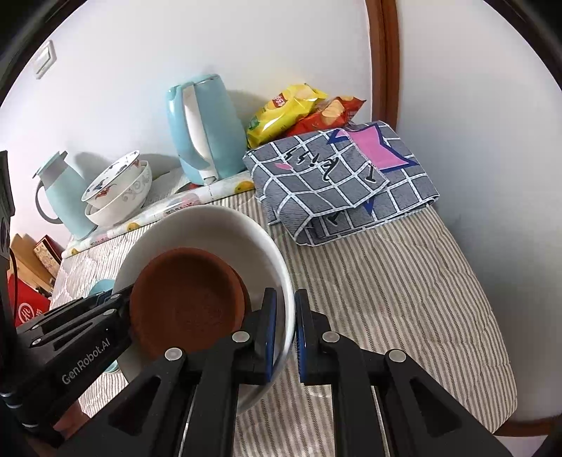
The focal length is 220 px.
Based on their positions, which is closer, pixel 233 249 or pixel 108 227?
pixel 233 249

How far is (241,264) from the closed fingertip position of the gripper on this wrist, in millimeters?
35

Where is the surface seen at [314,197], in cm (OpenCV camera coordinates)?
(3.6, -5.3, 26.8)

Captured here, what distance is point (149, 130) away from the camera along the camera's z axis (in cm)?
40.0

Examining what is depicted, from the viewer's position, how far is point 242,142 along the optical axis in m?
0.378

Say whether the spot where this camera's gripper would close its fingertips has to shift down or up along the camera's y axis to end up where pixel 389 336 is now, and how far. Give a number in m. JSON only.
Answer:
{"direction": "down", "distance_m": 0.070}

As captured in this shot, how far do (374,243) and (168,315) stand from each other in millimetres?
255

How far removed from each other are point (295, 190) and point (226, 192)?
145mm

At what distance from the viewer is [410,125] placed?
41.3cm

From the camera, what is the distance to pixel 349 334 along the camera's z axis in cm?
21.1

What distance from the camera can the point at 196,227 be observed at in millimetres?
133

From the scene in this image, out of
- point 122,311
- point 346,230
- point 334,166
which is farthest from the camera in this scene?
point 334,166

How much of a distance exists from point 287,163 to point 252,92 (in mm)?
251

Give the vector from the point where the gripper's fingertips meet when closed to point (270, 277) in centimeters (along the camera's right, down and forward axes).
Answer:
(-0.9, -1.5, -0.9)

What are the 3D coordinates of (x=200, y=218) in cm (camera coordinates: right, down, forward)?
(-5.4, -1.3, 12.8)

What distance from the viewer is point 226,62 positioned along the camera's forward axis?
1.109ft

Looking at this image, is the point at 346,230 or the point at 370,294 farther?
the point at 346,230

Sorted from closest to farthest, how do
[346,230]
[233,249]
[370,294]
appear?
[233,249], [370,294], [346,230]

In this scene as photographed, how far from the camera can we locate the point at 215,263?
0.383 ft

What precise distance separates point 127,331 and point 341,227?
0.267 metres

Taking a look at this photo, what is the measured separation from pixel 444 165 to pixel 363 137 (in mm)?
219

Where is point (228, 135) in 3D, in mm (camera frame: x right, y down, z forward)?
(-102, -186, 346)

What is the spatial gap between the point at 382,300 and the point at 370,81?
52.8 cm

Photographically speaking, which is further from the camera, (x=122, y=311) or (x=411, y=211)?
(x=411, y=211)

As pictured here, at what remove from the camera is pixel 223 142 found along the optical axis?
0.345m

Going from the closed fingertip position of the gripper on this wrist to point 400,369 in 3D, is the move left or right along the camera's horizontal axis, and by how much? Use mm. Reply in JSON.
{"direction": "right", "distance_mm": 38}

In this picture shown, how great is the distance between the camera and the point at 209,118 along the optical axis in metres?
0.307
